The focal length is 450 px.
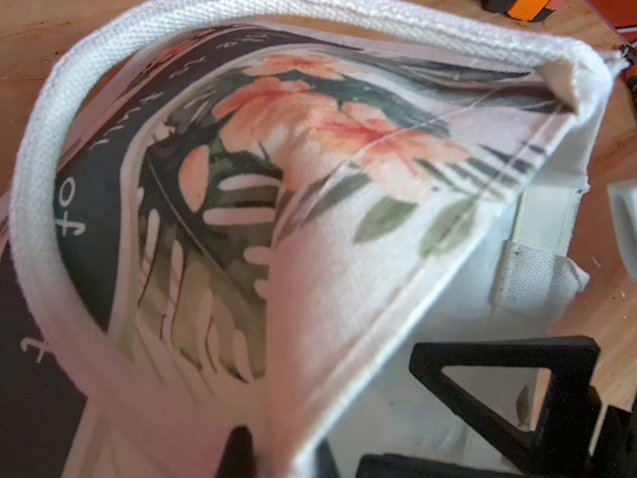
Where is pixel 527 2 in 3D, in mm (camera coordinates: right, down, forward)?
(253, -272, 559)

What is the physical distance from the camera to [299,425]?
0.084 m

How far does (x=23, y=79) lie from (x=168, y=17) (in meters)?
0.293

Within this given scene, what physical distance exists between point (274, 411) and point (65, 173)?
0.384ft

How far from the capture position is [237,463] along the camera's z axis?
0.084 meters

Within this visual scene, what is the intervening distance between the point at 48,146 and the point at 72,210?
22 mm

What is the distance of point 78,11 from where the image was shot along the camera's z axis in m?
0.400

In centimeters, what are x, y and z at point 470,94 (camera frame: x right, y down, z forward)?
(4.4, -4.0, 13.5)

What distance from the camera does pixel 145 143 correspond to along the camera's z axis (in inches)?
5.98

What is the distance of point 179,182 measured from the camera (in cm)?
14.2

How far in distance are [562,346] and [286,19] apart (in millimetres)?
172

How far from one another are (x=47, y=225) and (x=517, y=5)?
1.967 ft

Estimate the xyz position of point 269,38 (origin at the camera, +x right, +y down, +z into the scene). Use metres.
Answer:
(-0.019, -0.071, 0.162)

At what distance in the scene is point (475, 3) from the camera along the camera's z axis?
57.3cm

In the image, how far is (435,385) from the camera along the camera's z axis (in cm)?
22.4

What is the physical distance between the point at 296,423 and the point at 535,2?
2.040 ft

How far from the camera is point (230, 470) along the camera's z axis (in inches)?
3.24

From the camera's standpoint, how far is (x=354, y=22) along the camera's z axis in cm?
16.1
